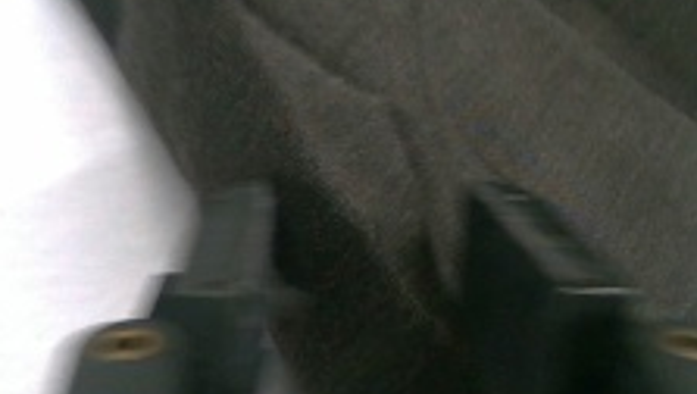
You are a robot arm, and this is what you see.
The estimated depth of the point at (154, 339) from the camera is 7 cm.
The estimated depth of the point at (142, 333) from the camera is 7 cm.
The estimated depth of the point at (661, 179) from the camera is 16 cm.
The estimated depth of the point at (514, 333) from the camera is 9 cm.
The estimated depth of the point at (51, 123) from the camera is 13 cm.
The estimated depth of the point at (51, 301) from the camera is 12 cm.
